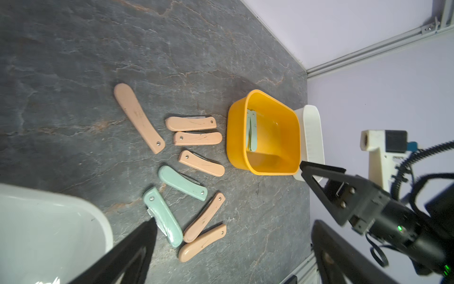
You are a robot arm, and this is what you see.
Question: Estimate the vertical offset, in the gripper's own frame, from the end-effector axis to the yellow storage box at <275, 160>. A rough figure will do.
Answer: 169 millimeters down

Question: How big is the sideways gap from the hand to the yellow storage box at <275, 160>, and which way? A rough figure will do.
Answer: 133 millimeters to the right

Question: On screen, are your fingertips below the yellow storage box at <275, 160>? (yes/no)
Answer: yes

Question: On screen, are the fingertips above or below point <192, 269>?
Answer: above

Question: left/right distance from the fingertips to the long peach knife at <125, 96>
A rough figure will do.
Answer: 138 millimeters to the left

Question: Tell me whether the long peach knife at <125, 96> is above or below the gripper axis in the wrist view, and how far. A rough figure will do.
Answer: 41 millimeters up

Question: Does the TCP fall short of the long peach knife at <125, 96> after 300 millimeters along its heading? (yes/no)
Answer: no

